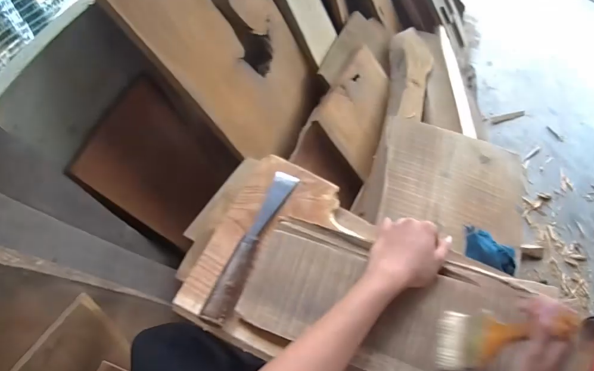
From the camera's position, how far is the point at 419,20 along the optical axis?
4.597 ft

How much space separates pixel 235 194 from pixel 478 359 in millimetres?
434

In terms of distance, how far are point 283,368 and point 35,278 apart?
0.392 meters

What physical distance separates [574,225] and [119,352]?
4.687ft

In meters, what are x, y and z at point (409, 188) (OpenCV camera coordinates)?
(0.244, 0.000, 0.783)

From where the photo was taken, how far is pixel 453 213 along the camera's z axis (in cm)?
73.2

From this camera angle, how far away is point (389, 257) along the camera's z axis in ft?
1.444

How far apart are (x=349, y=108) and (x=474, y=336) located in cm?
67.5

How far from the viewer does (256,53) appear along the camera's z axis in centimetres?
76.1

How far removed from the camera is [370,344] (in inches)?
16.48

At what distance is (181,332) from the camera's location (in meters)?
0.543

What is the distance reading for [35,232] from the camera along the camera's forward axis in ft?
1.539

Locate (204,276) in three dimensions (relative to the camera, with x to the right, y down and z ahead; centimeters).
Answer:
(-13.3, 12.8, 50.4)

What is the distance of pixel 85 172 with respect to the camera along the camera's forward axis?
57.5cm

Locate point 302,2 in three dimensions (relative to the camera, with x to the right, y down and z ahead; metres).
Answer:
(0.016, -0.464, 0.843)

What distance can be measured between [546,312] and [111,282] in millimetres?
677

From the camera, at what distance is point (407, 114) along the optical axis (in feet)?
3.373
